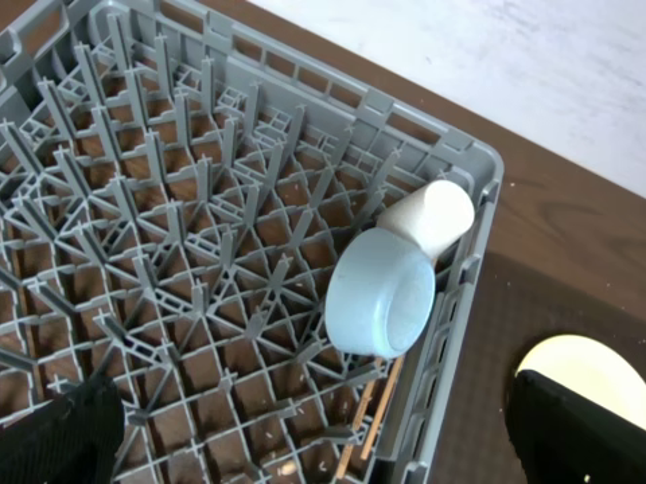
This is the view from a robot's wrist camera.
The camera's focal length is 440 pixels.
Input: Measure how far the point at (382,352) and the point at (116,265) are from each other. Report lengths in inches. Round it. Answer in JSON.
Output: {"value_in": 10}
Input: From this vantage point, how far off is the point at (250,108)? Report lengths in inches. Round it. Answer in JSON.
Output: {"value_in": 20}
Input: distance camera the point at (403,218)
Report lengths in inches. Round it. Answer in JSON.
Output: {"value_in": 17}
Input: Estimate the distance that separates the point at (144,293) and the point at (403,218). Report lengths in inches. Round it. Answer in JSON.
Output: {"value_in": 10}
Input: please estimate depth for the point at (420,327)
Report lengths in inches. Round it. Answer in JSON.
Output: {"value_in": 15}
